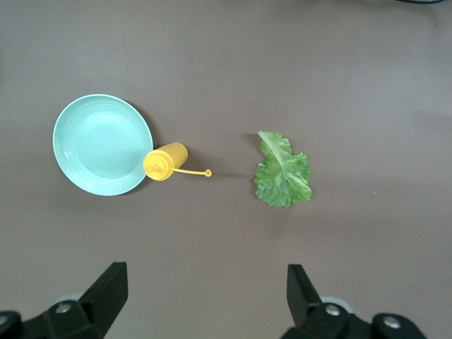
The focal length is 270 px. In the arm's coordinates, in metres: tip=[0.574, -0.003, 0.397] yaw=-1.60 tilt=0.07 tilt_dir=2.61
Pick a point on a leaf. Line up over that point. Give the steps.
Leaf: pixel (281, 178)
Spot straight below the gripper: (226, 166)
Error right in the image ~ 0.109 m
Error up in the image ~ -0.022 m
Image right, in the arm's axes = (cos(yaw), sin(yaw)) = (cos(-1.60), sin(-1.60)) = (-0.029, -1.000)
Image up, in the arm's axes = (-sin(yaw), cos(yaw)) = (1.000, -0.029)
Move = error right * image right + error up * image up = 0.109 * (-0.029, -1.000) + (-0.022) * (1.000, -0.029) = (-0.025, -0.108) m
Goal = tip + move = (0.574, -0.003) + (-0.025, -0.108) = (0.549, -0.111) m
Length of the move = sqrt((-0.025)**2 + (-0.108)**2) = 0.111 m
Lined up to begin with (within 0.02 m)? 0.111 >= 0.02, so no
